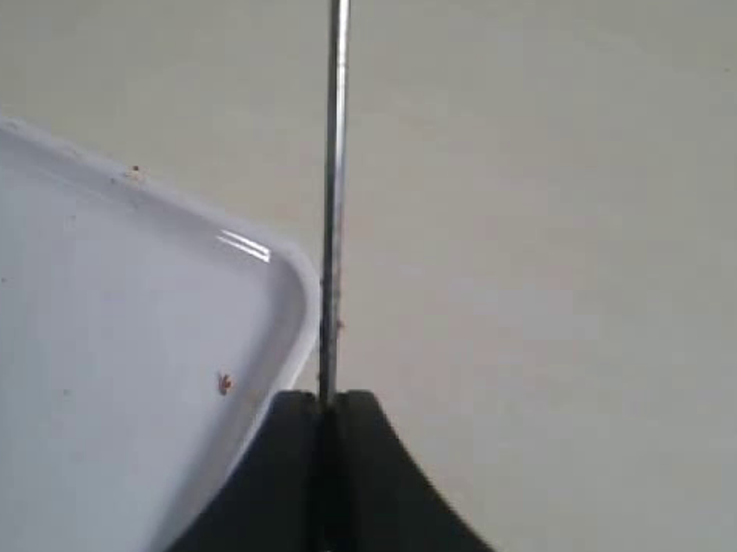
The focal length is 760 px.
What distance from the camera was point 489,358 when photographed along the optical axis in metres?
0.266

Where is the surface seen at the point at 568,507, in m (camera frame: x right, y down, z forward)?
(0.062, 0.072, 0.249)

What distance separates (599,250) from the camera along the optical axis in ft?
0.919

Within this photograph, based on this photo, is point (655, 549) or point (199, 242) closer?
point (655, 549)

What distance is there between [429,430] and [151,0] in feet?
0.715

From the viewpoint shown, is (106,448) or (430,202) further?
(430,202)

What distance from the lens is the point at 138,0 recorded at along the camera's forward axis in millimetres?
327

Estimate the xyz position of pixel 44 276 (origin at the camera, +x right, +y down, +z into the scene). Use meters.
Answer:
(-0.120, 0.000, 0.278)

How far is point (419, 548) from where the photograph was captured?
0.252ft

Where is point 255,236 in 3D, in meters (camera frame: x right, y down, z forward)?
(-0.042, -0.014, 0.278)

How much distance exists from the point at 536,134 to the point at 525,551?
0.150 meters

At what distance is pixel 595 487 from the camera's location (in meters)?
0.251

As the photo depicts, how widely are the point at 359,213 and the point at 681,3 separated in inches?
6.35

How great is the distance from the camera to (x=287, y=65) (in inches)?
12.29

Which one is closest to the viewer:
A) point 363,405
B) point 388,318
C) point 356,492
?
point 356,492

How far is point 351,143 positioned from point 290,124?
0.085 ft

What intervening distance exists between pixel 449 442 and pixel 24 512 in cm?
14.0

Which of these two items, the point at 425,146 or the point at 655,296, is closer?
the point at 655,296

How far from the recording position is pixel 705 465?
0.253m

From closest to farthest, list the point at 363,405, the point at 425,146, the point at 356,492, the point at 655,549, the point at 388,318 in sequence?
the point at 356,492 < the point at 363,405 < the point at 655,549 < the point at 388,318 < the point at 425,146

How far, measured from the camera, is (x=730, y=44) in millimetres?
311

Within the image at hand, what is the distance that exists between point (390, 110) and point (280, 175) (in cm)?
5.2

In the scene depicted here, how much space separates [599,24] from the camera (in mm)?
316
